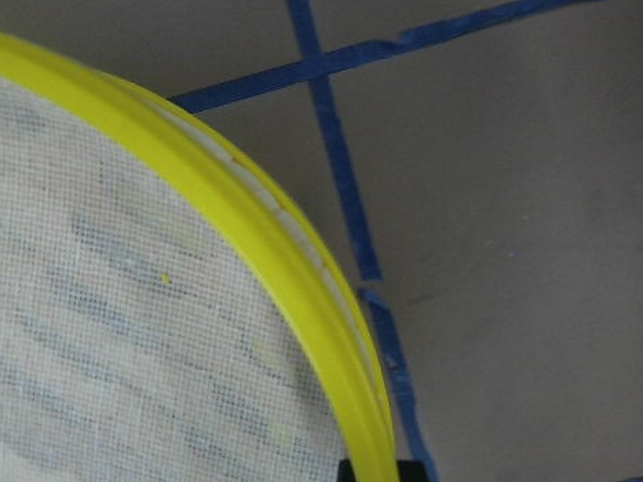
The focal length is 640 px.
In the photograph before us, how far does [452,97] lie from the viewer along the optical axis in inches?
11.80

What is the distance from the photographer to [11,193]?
0.560ft

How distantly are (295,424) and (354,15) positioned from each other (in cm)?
20.1

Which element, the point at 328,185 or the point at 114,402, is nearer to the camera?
the point at 114,402

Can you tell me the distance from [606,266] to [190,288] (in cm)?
21.6

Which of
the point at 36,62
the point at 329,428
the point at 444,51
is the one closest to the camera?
the point at 36,62

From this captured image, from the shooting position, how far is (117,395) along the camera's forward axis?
177mm

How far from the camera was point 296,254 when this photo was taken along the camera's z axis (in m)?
0.130

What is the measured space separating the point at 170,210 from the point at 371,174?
0.498 ft

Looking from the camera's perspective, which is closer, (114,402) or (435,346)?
(114,402)

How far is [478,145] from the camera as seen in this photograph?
0.301 metres

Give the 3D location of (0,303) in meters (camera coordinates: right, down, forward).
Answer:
(-0.088, 0.017, 0.176)

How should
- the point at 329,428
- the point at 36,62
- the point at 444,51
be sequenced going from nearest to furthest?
the point at 36,62 → the point at 329,428 → the point at 444,51

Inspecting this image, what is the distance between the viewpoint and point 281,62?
301 mm

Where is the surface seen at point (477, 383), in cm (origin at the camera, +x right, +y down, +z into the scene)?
(7.6, 6.9, 30.8)

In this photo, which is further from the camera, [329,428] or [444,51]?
[444,51]

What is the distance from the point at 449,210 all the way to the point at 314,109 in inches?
3.11

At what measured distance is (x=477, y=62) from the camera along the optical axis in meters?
0.298

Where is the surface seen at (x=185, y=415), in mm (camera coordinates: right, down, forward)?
(-38, 48, 175)

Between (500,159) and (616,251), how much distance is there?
71 mm

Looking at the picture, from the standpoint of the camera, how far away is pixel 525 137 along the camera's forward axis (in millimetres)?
300

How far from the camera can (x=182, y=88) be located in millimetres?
302

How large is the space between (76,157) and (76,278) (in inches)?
1.28
